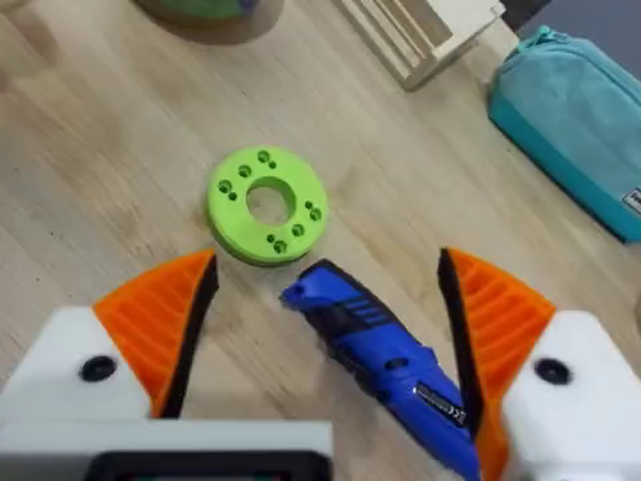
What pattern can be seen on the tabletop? Light wood grain
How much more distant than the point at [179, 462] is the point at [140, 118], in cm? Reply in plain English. by 25 centimetres
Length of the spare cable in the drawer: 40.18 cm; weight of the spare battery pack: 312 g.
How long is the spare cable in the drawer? The spare cable in the drawer is 40.18 cm long.
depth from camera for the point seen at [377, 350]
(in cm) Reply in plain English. About 33 centimetres from the camera.
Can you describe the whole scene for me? A gripper with orange and white fingers is over a wooden surface, with a blue tool partly between the fingers. A bright green ring with small holes lies nearby. A teal pouch, a slatted wooden item and part of a green round object are near the top of the view.
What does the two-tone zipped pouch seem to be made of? It seems to be made of fabric.
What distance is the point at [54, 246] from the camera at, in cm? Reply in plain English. Close to 31 centimetres.
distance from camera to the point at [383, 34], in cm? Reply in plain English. Looks like 44 centimetres.
